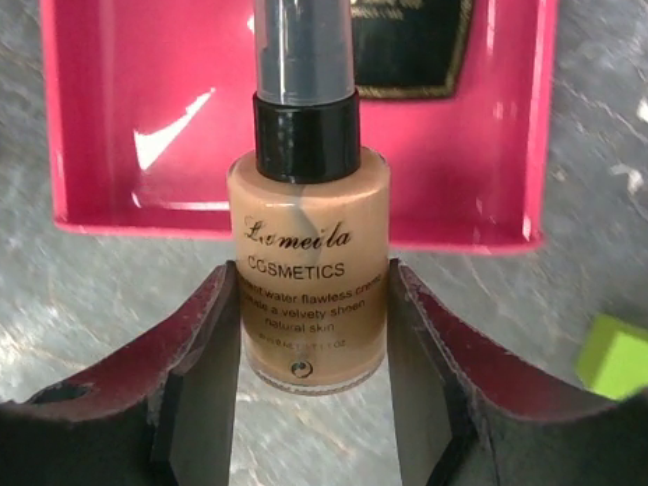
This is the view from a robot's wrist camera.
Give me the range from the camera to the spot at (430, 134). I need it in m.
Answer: Somewhere near 0.230 m.
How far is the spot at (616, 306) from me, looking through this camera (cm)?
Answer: Roughly 23.3 cm from the viewpoint.
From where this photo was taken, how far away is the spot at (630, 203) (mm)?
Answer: Roughly 225 mm from the viewpoint.
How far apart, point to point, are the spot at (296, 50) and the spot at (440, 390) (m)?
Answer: roughly 0.069 m
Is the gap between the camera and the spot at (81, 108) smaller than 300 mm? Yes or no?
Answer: yes
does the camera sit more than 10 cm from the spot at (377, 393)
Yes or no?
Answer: yes
